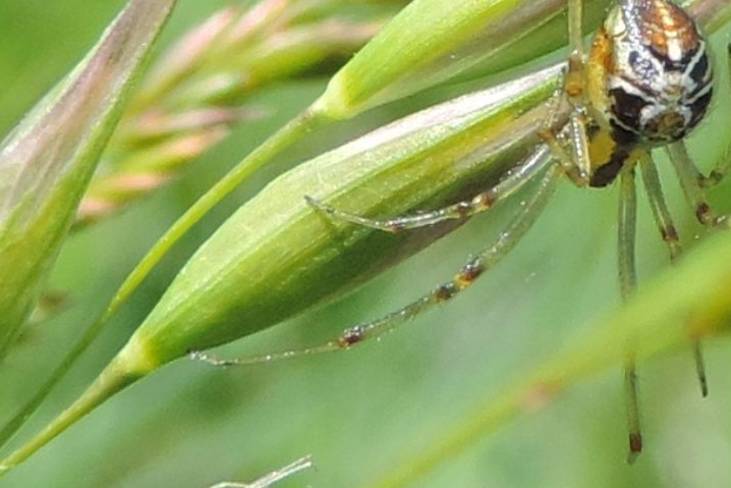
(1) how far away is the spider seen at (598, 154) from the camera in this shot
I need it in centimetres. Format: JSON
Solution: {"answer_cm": 4.4}
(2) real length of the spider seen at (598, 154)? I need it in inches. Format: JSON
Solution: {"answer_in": 0.5}
